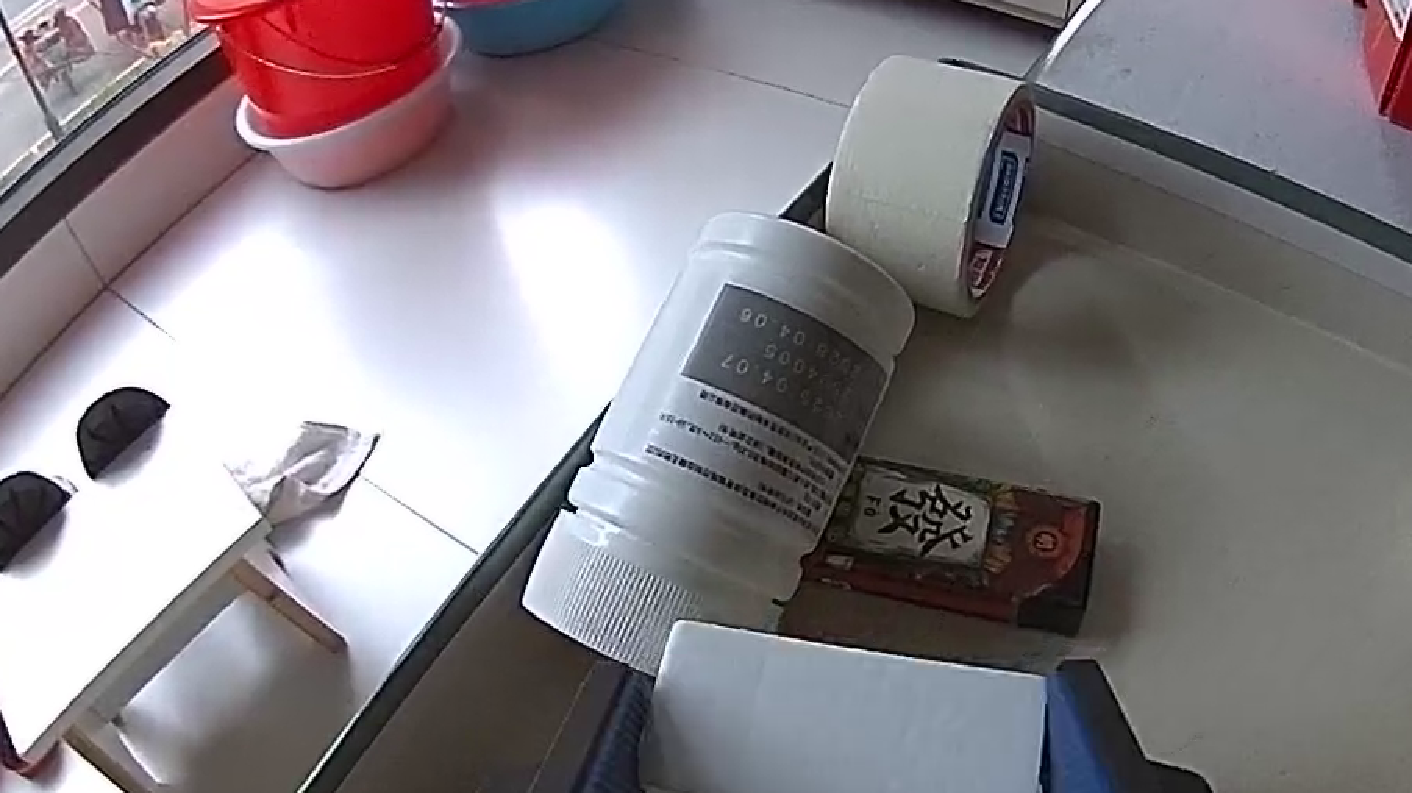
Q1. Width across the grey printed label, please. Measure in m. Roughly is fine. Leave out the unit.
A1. 0.03

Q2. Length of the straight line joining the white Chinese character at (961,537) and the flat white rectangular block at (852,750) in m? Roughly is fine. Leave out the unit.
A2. 0.06

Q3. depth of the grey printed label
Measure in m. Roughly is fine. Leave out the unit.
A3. 0.13

